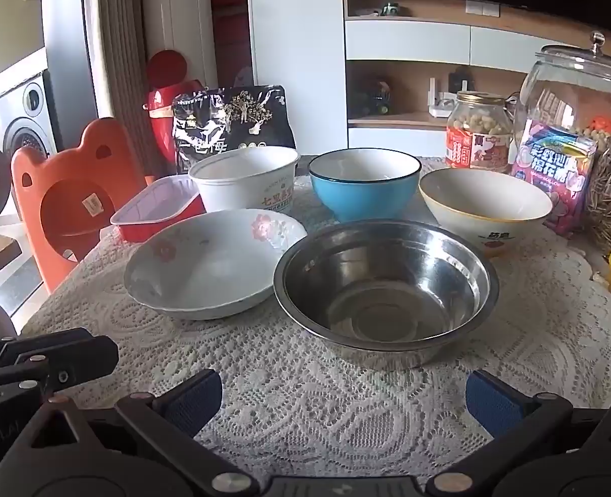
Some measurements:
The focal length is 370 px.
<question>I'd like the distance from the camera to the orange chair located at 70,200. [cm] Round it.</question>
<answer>~75 centimeters.</answer>
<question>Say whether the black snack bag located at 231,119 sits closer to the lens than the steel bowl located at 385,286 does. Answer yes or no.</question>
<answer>No.</answer>
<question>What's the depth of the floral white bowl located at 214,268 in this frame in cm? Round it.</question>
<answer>~41 centimeters.</answer>
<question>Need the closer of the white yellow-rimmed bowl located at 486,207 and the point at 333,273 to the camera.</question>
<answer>The point at 333,273.</answer>
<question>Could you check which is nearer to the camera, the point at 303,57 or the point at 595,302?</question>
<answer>The point at 595,302.</answer>
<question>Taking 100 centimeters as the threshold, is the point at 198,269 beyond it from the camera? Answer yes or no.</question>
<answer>No.</answer>
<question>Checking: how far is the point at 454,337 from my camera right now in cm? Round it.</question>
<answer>~22 centimeters.</answer>
